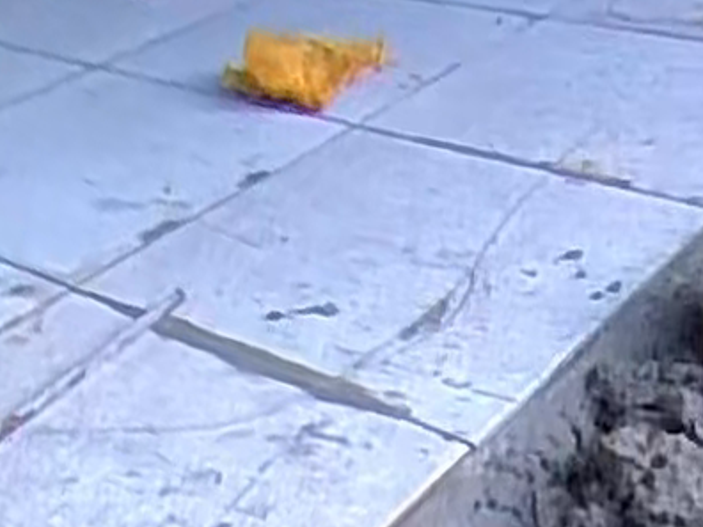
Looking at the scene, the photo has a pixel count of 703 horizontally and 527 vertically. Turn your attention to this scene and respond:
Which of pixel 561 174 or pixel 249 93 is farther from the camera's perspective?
pixel 249 93

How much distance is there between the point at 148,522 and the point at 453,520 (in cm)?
19.4

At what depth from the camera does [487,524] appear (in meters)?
0.815

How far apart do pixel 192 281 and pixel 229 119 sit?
345mm

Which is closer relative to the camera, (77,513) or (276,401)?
(77,513)

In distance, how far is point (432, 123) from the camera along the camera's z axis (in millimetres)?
1338

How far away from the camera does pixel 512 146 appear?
1297 millimetres

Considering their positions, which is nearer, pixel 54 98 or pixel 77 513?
pixel 77 513

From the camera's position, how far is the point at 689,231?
111.1 cm

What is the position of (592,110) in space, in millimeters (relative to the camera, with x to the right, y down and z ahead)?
(250, -159, 1311)

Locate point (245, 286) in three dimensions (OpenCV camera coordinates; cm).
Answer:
(-8.8, 1.9, 104.2)

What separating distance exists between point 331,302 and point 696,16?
777 millimetres

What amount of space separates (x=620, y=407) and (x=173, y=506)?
323 millimetres

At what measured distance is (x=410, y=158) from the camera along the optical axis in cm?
127.8

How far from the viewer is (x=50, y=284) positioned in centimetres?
107.3

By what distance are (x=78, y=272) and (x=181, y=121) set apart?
32.0 cm

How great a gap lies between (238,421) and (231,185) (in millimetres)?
399

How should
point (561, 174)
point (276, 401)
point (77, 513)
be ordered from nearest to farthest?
point (77, 513)
point (276, 401)
point (561, 174)

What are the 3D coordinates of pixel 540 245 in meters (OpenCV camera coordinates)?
(0.161, -0.015, 1.072)

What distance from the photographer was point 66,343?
978 mm

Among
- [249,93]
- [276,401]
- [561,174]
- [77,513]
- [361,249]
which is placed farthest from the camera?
[249,93]

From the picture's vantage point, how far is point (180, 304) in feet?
3.338

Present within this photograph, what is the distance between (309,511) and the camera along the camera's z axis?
31.13 inches
